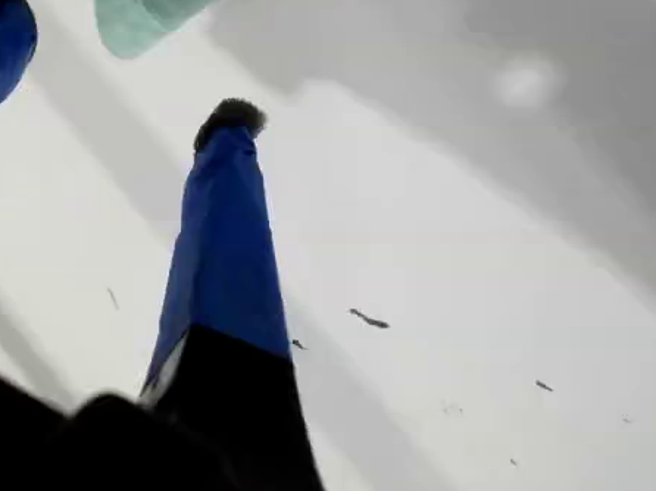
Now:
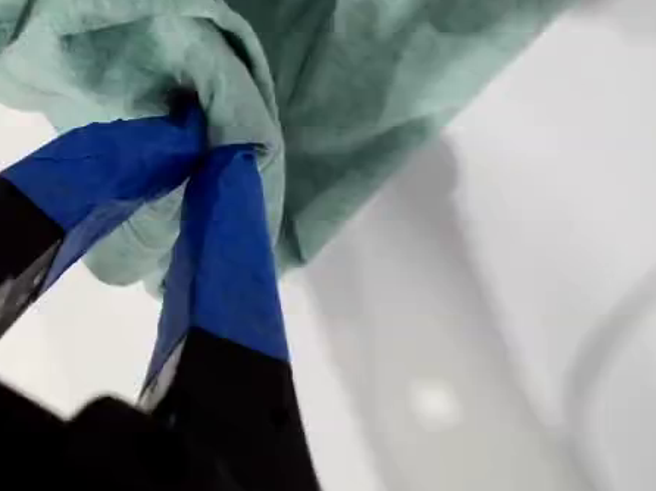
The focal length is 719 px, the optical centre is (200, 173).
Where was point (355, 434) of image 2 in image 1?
out of view
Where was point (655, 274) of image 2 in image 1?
out of view
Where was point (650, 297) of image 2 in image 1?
out of view
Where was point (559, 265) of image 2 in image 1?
out of view
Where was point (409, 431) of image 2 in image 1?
out of view
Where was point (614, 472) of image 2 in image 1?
out of view
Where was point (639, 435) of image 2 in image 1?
out of view
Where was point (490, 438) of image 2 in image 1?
out of view
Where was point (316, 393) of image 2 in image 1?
out of view
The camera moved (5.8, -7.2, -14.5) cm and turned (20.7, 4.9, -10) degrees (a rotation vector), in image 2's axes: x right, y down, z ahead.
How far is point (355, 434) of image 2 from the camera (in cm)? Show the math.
Same point in image 1: out of view, so can't triangulate
Depth ≈ 26.2 cm
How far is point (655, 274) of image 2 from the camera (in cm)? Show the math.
Same point in image 1: out of view, so can't triangulate
Depth ≈ 20.5 cm
